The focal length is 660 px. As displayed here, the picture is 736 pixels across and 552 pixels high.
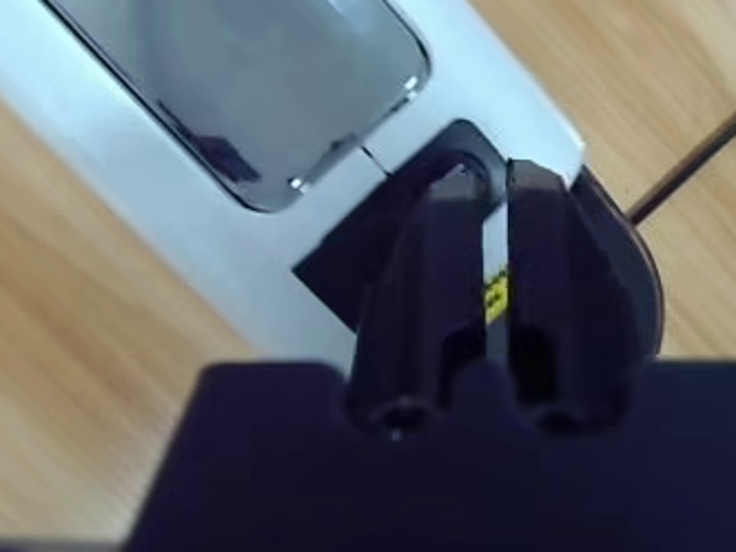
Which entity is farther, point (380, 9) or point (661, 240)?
point (661, 240)

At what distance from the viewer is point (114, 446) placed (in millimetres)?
359

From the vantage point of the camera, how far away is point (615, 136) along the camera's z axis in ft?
1.167

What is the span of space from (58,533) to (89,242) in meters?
0.142

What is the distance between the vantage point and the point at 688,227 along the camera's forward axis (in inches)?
14.30

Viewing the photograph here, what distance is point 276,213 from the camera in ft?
0.455

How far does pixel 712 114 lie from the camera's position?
356 millimetres

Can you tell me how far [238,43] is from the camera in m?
0.133

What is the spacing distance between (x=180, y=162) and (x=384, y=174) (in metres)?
0.041

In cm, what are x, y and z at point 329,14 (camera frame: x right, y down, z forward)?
(-0.8, -5.3, 13.3)

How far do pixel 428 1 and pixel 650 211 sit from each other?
269mm

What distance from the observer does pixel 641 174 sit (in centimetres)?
35.9

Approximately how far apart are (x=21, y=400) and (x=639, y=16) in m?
0.379

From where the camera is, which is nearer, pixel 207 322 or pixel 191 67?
pixel 191 67

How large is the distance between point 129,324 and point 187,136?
0.773 feet

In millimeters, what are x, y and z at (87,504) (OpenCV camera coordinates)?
(-134, 110, 362)

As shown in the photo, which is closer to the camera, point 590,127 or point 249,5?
point 249,5

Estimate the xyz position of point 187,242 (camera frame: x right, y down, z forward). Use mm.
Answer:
(-37, -7, 144)

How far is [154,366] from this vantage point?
35.6 cm

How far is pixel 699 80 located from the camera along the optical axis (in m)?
0.354

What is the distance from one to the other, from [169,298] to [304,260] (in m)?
0.232
